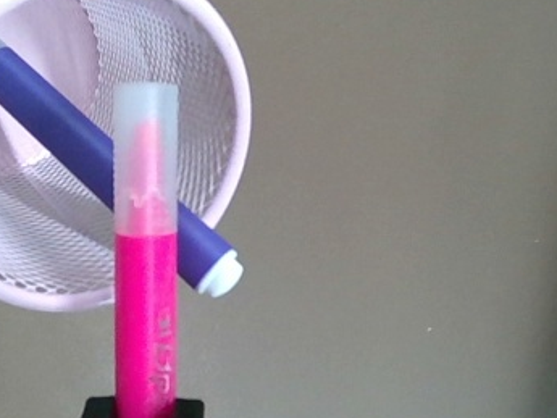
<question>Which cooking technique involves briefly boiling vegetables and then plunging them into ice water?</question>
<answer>Blanching</answer>
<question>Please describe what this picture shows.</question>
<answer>A pink highlighter with a translucent cap is at the gripper, in front of a dark blue-purple pen that lies across a pale mesh container on a plain greyish surface.</answer>
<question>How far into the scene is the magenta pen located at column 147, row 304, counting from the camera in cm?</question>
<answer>13.9 centimeters</answer>
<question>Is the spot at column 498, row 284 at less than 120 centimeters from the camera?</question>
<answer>Yes</answer>
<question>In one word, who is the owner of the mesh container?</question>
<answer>Unknown</answer>
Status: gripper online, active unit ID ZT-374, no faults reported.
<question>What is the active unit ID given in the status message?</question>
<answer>ZT-374</answer>
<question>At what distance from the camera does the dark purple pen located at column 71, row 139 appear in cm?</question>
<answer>17.1 centimeters</answer>
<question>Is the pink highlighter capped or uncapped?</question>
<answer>The pink highlighter is capped.</answer>
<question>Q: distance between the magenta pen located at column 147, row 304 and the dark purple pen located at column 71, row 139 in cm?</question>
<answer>6.0 centimeters</answer>
